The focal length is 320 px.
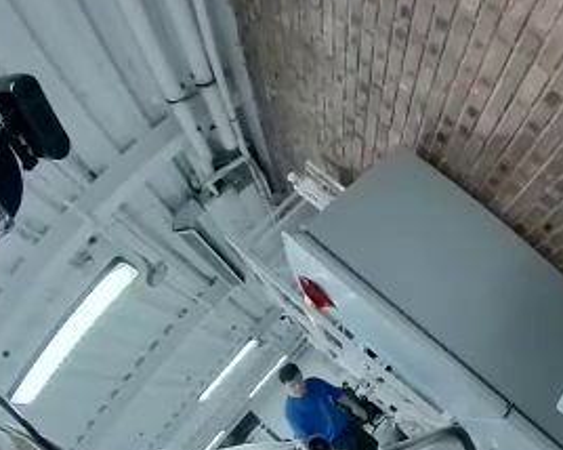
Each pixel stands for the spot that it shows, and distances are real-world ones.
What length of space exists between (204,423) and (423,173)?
15.293 feet

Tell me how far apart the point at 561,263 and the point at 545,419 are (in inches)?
22.07

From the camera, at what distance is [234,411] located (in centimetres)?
417.6

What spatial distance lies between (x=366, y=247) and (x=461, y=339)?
15.16 inches

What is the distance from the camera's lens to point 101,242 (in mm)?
2287

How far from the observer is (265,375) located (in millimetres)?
4327

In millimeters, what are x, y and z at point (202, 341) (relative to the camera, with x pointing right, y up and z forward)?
(-1076, -1453, 4074)

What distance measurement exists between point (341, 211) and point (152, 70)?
1.070 metres

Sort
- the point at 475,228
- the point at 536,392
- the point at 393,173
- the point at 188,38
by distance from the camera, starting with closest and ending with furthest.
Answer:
1. the point at 536,392
2. the point at 475,228
3. the point at 393,173
4. the point at 188,38

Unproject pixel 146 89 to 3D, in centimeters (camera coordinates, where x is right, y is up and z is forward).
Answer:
(-78.0, 77.4, 187.3)

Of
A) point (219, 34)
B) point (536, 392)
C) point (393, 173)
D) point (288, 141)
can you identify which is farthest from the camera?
point (288, 141)

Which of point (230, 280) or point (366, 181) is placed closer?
point (366, 181)

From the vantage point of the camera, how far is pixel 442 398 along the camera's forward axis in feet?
2.917

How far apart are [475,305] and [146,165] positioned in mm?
1855

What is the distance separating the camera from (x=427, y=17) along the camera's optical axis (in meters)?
0.779

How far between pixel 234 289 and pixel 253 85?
7.894ft

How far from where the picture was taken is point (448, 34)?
0.757 metres

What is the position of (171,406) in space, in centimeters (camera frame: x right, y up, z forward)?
(-177.8, -254.2, 433.1)

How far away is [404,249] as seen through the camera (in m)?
0.893

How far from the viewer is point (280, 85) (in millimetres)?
1639

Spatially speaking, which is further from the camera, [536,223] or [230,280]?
[230,280]

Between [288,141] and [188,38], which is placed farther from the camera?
[288,141]

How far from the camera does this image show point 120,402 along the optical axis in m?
3.304
